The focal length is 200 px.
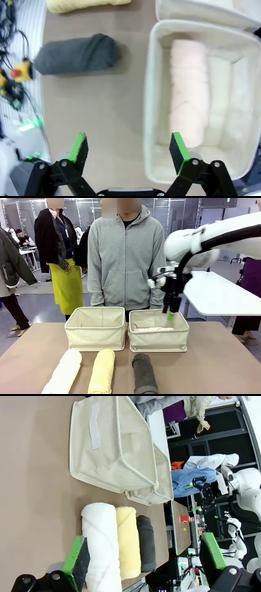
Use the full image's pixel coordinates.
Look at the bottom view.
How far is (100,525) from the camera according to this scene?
1.452ft

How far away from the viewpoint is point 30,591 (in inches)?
3.34

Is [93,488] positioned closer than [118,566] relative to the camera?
No

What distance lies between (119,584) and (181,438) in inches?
171.82

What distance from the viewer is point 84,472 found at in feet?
1.536

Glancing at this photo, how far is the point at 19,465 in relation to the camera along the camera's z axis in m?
0.327

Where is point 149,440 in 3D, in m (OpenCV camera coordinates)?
(0.065, -0.192, 0.708)

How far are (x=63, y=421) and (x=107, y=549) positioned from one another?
322 mm

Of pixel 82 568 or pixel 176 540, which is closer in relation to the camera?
pixel 82 568

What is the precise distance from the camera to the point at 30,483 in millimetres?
349

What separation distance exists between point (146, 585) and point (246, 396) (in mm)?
4284

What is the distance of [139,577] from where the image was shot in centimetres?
74.0

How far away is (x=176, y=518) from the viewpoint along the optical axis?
2087mm

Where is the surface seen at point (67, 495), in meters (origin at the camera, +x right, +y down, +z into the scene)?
(-0.142, 0.003, 0.447)

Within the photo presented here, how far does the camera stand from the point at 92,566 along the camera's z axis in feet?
1.390

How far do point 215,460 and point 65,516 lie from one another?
9.283ft

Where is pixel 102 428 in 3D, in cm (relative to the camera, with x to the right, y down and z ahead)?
(-6.6, -15.1, 45.3)

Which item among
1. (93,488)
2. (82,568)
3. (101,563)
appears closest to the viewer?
(82,568)

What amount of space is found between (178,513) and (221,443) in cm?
256.7

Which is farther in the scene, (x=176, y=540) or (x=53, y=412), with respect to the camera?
(x=176, y=540)

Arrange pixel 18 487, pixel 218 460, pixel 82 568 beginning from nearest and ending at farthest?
pixel 82 568 → pixel 18 487 → pixel 218 460

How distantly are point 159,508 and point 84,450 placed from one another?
763 mm

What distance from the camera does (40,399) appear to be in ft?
1.267
